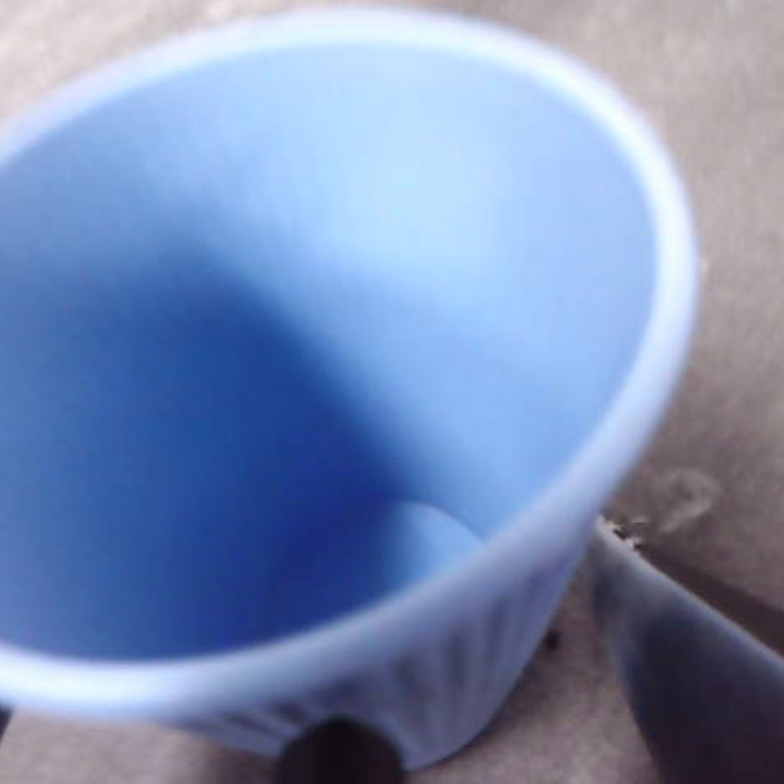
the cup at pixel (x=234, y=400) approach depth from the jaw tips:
0.8 cm
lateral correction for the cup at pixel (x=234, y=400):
left
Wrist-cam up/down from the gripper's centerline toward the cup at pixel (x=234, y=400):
up
